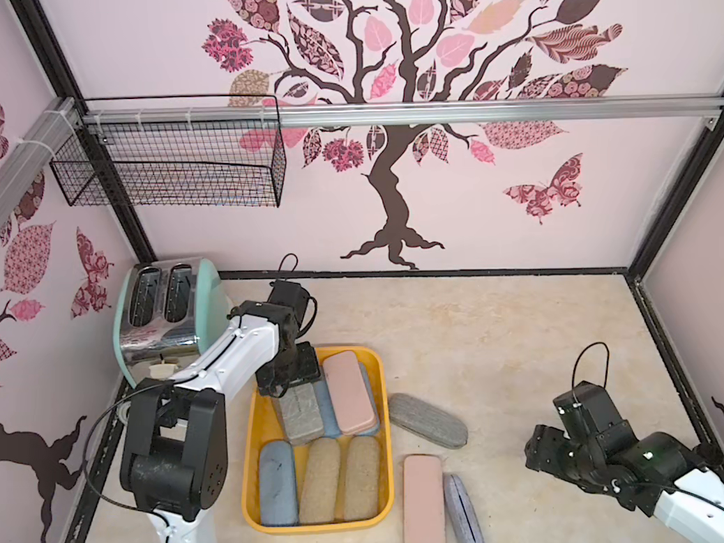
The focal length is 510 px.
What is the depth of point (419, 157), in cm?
105.6
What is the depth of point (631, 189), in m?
1.14
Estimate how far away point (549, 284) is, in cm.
122.1
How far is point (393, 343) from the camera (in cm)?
110.6
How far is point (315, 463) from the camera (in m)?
0.89
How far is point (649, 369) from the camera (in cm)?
106.9
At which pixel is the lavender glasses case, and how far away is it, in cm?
(462, 513), 81.2 cm
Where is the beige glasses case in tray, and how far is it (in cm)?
(360, 479), 86.8 cm
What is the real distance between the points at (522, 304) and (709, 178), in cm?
44.9
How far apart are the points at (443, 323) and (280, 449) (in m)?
0.46
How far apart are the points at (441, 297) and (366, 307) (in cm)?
18.0
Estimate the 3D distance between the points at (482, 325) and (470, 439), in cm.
28.6
